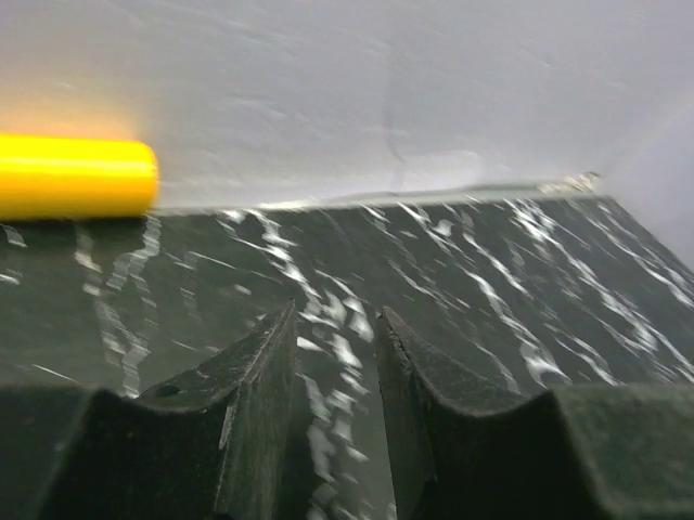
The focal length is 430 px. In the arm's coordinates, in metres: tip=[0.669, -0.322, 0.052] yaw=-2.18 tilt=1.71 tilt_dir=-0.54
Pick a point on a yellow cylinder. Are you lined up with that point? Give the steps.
Yellow cylinder: pixel (76, 174)
Going straight down, the gripper lands at: (302, 360)
Offset right in the picture ≈ -0.100 m
Offset up in the picture ≈ 0.033 m
Picture right, in the arm's axes = (cos(yaw), sin(yaw)) = (cos(-2.18), sin(-2.18)) = (-0.572, -0.820)
Picture up, in the arm's axes = (-sin(yaw), cos(yaw)) = (0.820, -0.572)
Move = offset right × picture right + offset up × picture up = -0.100 × (-0.572, -0.820) + 0.033 × (0.820, -0.572) = (0.084, 0.063) m
New position = tip + move = (0.669, -0.322) + (0.084, 0.063) = (0.753, -0.259) m
Distance to move = √(0.084² + 0.063²) = 0.105 m
Lined up (within 0.02 m)? 0.105 ≥ 0.02, so no
